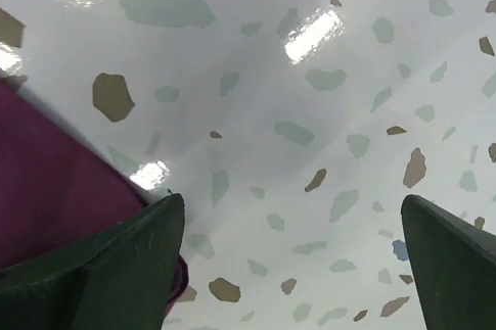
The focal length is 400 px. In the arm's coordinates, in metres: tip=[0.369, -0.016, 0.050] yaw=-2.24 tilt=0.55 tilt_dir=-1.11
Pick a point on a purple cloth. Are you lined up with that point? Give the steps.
Purple cloth: pixel (37, 192)
Where the gripper would land: (273, 167)
Offset right in the image ~ -0.094 m
Offset up in the image ~ 0.002 m
Image right, in the arm's axes = (cos(yaw), sin(yaw)) = (cos(-2.24), sin(-2.24)) = (-0.620, -0.784)
Image up, in the arm's axes = (-sin(yaw), cos(yaw)) = (0.784, -0.620)
Move = offset right * image right + offset up * image up = -0.094 * (-0.620, -0.784) + 0.002 * (0.784, -0.620) = (0.060, 0.072) m
Target = tip + move = (0.369, -0.016) + (0.060, 0.072) = (0.429, 0.056) m
Length of the move = sqrt(0.060**2 + 0.072**2) = 0.094 m
Lined up (within 0.02 m)? 0.094 >= 0.02, so no
